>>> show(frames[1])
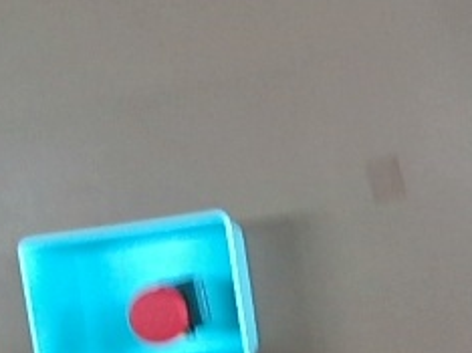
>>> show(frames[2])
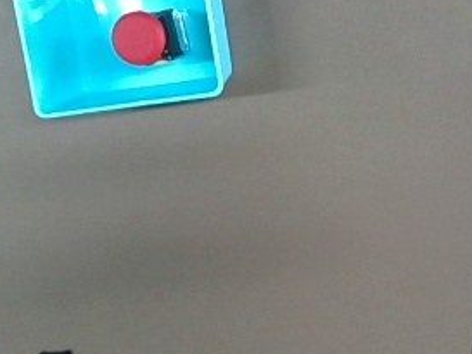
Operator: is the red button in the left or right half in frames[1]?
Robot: left
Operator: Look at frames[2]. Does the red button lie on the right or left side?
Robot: left
